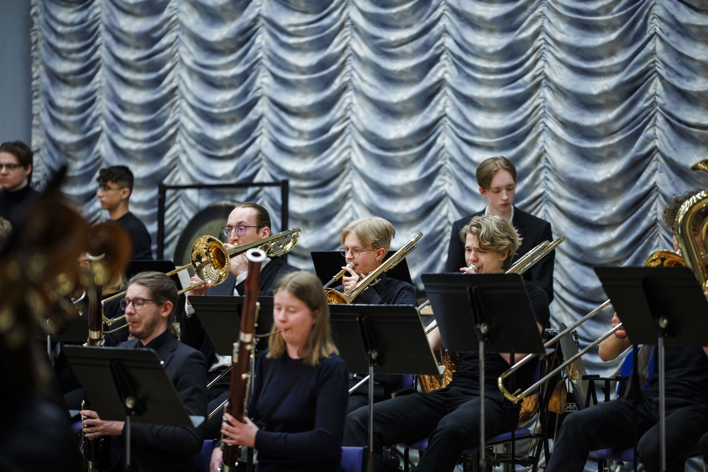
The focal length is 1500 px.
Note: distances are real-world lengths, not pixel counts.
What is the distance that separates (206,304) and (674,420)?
96.1 inches

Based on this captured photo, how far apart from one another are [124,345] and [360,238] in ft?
6.63

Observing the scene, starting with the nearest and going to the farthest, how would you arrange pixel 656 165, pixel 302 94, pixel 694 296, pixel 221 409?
pixel 694 296, pixel 221 409, pixel 656 165, pixel 302 94

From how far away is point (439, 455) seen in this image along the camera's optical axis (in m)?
7.43

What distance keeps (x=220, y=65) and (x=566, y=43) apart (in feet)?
12.6

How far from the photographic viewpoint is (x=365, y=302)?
865 cm

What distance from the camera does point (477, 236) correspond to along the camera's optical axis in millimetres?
8219

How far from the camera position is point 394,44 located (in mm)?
12914

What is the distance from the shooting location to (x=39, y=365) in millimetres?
1942

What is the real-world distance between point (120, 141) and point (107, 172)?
316 centimetres

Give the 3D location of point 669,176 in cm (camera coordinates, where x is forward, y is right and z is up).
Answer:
(1100, 232, 43)

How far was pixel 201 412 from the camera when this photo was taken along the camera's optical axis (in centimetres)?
673

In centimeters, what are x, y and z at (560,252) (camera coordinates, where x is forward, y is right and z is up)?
(1164, 160, -13)

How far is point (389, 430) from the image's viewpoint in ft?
25.8

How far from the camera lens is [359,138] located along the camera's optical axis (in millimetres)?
13125

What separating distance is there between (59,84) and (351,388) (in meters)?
8.01

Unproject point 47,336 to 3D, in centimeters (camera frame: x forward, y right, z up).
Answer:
(908, -186, -61)

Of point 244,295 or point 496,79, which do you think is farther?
point 496,79

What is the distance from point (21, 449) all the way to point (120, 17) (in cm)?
1342

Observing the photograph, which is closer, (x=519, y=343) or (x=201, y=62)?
(x=519, y=343)

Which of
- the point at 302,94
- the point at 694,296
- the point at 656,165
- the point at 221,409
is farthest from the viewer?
the point at 302,94

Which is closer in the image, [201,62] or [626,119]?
[626,119]

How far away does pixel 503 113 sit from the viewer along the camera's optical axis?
12.2 metres
